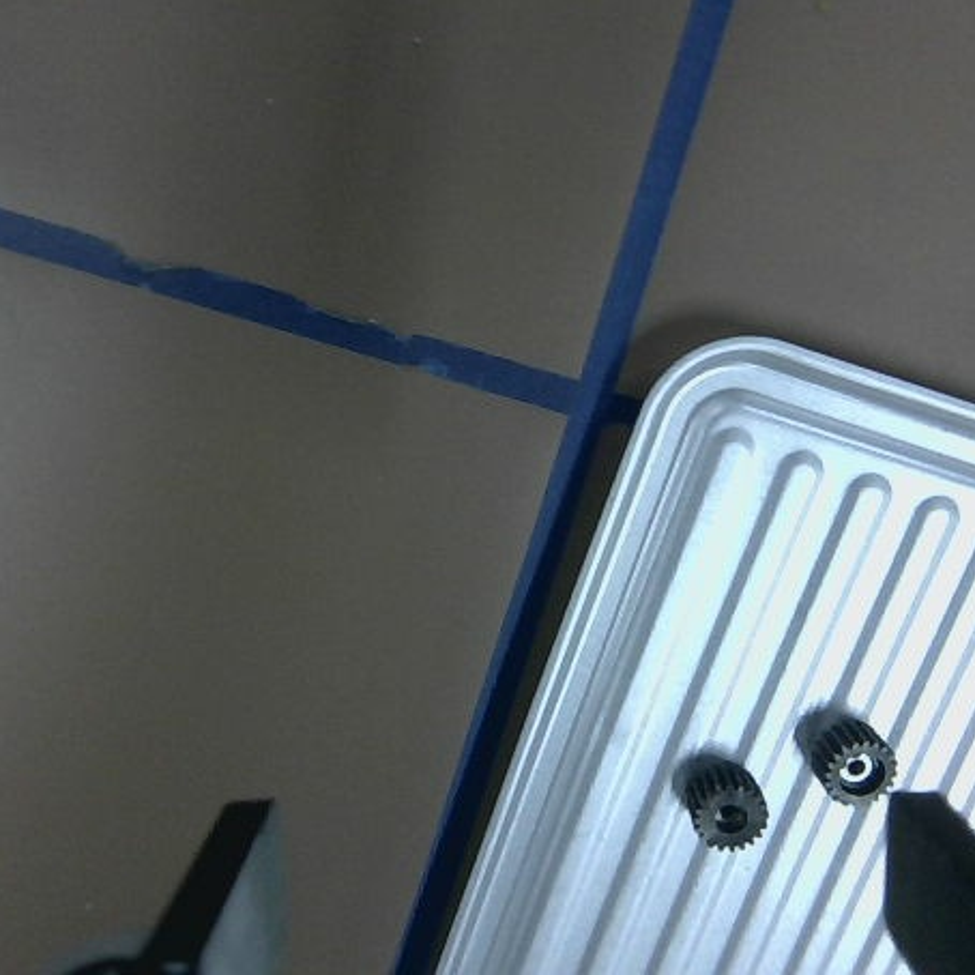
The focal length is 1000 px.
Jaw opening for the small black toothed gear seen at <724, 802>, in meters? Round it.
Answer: 0.02 m
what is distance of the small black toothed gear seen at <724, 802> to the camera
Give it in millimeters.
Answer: 289 mm
